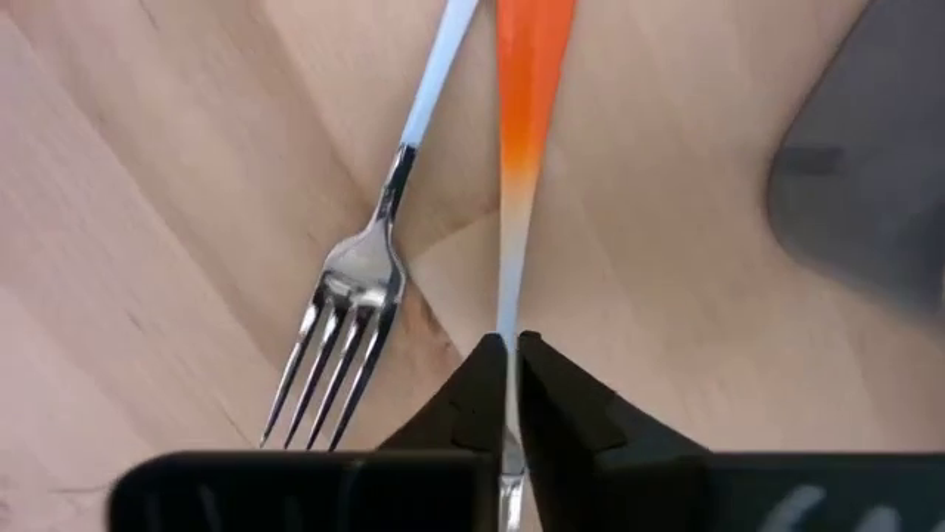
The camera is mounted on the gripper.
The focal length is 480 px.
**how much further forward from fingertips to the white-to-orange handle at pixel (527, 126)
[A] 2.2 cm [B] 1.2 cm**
B

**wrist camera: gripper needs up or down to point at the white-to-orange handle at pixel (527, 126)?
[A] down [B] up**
B

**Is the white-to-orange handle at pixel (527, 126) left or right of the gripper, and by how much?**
0.2 cm to the right

